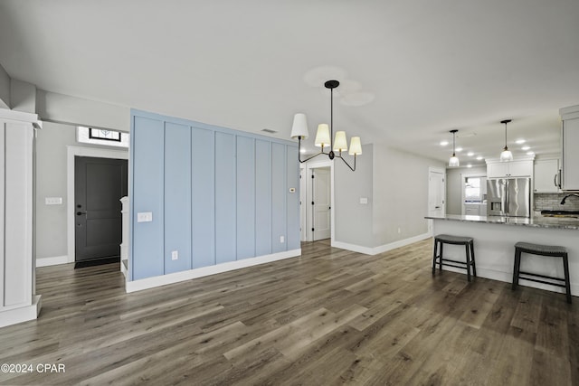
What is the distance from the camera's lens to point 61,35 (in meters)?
1.84

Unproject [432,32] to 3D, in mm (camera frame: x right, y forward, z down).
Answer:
(1048, 1774, -1177)

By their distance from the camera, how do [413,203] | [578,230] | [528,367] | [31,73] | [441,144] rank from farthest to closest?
1. [413,203]
2. [441,144]
3. [578,230]
4. [31,73]
5. [528,367]

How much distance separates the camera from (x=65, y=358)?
196 centimetres

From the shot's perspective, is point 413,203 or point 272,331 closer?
point 272,331

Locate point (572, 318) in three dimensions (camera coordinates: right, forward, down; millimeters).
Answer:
(2989, 2566, 1329)

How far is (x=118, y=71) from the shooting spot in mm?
2365

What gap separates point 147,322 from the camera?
8.25ft

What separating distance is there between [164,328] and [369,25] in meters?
3.18

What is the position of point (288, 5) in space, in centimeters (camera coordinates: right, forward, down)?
(-1, 154, -119)

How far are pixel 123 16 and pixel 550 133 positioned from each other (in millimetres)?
6518

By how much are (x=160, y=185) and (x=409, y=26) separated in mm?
3438

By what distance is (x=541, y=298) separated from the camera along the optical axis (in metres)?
3.08

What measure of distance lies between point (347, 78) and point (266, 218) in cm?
300

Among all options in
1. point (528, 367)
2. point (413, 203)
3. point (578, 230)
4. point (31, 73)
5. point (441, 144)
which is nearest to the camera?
point (528, 367)

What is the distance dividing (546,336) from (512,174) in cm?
670

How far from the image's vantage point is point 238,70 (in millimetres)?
2316

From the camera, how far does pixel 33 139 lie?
266 cm

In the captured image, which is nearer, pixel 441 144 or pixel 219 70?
pixel 219 70

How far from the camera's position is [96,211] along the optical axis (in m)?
4.89

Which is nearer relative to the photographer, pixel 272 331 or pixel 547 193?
pixel 272 331

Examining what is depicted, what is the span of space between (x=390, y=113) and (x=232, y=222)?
10.1 feet

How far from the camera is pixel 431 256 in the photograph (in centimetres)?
514
